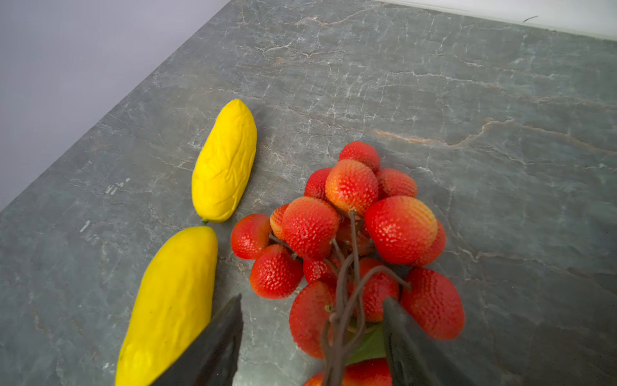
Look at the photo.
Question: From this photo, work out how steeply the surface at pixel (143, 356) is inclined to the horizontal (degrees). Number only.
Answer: 22

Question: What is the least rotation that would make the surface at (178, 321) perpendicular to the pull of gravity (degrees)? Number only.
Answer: 61

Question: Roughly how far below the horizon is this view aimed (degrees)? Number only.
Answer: 62

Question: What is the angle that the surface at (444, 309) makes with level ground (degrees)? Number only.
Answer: 19

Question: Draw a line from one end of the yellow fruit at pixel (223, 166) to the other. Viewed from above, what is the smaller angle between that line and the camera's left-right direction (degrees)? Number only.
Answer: 76

